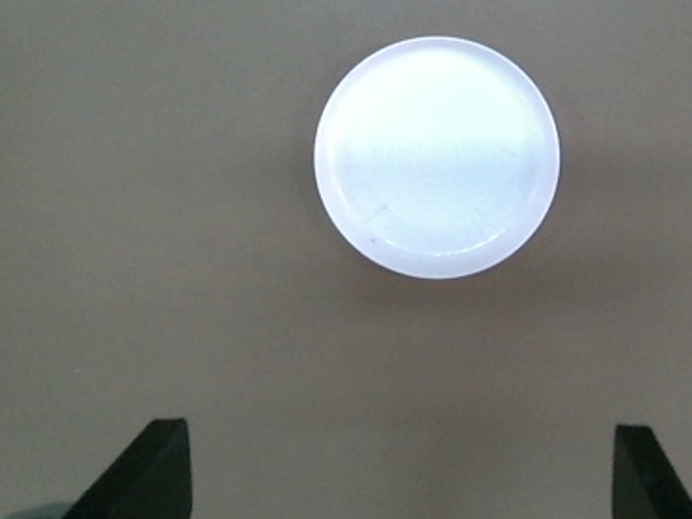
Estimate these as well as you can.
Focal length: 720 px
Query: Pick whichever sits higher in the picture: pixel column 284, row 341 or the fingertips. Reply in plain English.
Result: Pixel column 284, row 341 is higher in the picture.
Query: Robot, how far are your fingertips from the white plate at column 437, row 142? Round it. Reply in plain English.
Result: roughly 0.39m
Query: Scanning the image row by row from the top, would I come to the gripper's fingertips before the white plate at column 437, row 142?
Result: no
